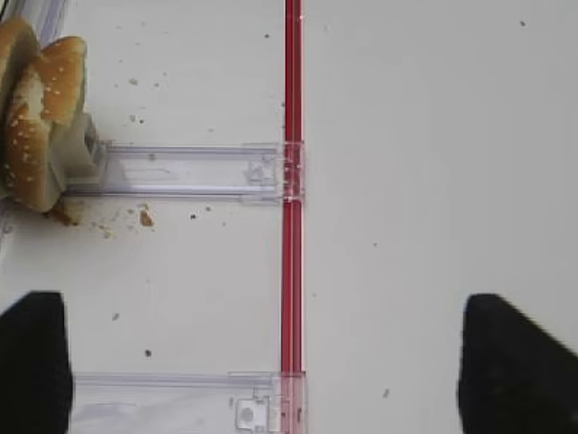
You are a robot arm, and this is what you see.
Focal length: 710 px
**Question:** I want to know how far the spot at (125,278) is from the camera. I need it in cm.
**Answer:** 34 centimeters.

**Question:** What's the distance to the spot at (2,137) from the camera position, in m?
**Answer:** 0.30 meters.

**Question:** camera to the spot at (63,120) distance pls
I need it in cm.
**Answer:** 30 centimeters.

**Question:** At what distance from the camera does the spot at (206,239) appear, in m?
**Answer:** 0.35 meters.

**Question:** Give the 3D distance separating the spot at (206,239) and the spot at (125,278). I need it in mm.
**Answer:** 42 millimeters.

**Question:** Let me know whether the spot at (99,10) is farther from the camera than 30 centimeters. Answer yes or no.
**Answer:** Yes.

